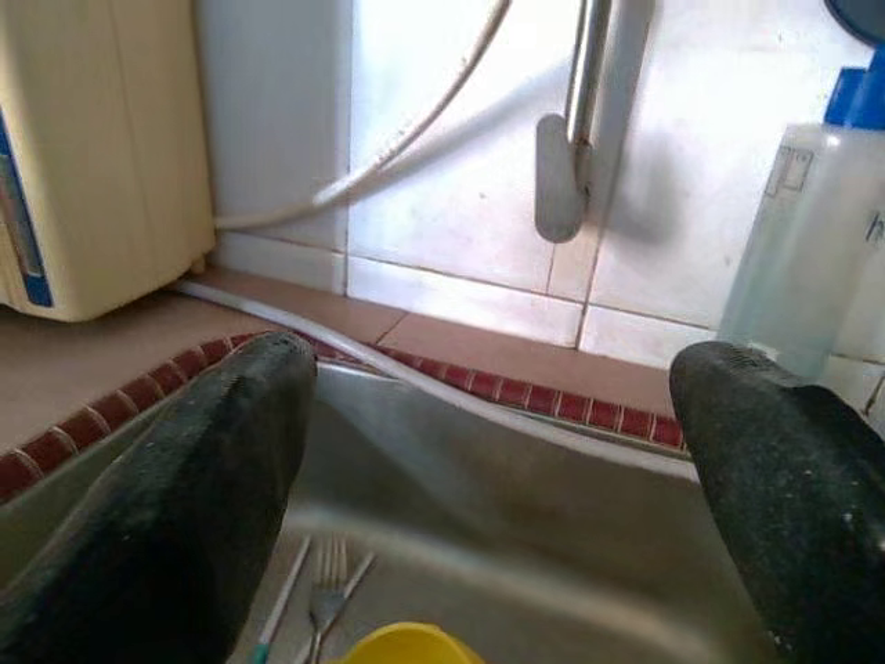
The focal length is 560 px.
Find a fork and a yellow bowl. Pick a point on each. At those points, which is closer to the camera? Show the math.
Fork: at (329, 573), depth ≈ 38.5 cm
Yellow bowl: at (401, 642), depth ≈ 29.1 cm
Depths: 29.1 < 38.5
Closer: yellow bowl
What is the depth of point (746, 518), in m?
0.076
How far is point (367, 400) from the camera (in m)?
0.376
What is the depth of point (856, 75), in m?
0.271
